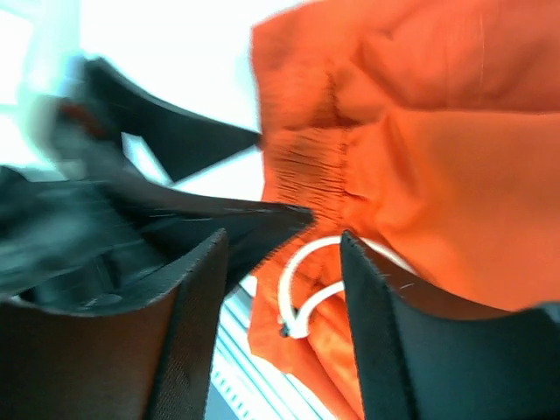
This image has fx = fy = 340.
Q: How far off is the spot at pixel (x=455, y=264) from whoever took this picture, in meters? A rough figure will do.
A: 0.18
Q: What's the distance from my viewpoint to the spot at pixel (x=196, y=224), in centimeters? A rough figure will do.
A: 16
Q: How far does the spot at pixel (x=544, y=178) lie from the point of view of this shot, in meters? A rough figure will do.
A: 0.15
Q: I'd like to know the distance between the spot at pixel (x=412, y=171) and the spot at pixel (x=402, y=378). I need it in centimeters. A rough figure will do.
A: 13
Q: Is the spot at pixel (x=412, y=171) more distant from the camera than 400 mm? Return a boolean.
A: False
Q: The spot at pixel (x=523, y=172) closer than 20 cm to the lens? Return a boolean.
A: True
